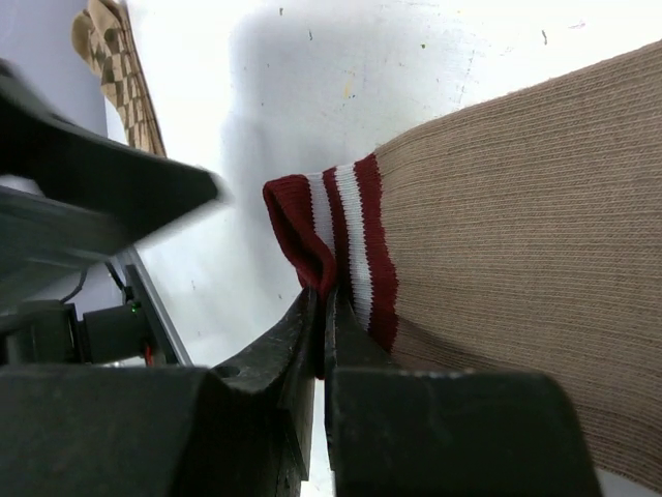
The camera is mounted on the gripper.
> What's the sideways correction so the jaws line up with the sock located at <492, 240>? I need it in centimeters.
4.2 centimeters to the right
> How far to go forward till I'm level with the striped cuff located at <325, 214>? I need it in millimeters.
20 millimeters
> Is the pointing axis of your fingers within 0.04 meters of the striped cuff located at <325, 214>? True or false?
true
